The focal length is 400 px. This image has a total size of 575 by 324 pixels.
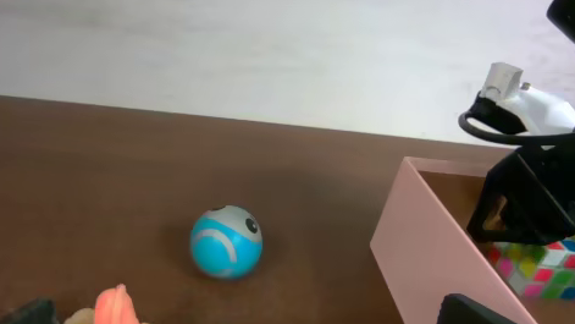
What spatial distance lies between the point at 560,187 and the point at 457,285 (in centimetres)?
10.2

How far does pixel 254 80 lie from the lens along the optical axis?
0.601 meters

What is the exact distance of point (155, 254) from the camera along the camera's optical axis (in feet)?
1.085

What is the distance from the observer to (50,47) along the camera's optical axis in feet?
1.747

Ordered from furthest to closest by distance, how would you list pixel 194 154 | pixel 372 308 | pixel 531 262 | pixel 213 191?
pixel 194 154 → pixel 213 191 → pixel 531 262 → pixel 372 308

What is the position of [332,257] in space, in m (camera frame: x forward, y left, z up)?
(0.374, -0.042, -0.090)

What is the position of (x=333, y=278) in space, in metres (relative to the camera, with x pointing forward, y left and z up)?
(0.349, -0.040, -0.102)

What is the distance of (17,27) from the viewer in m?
0.514

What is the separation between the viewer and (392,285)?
1.131 feet

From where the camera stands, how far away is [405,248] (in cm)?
33.1

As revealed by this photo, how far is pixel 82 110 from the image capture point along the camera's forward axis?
55.4 cm

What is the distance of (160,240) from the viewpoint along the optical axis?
347 mm

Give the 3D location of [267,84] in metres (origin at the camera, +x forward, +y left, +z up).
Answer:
(0.609, 0.031, 0.117)

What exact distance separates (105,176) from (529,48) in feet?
2.111

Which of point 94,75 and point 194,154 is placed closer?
point 194,154

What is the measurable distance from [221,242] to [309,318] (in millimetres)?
91

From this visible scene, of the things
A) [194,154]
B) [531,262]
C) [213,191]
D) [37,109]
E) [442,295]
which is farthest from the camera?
[37,109]

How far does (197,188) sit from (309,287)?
0.171 m

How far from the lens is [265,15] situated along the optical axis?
559mm

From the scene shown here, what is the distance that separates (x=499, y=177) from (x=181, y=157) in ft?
1.119

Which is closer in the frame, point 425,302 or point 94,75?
point 425,302

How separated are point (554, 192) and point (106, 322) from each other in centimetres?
30.1

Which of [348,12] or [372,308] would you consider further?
[348,12]
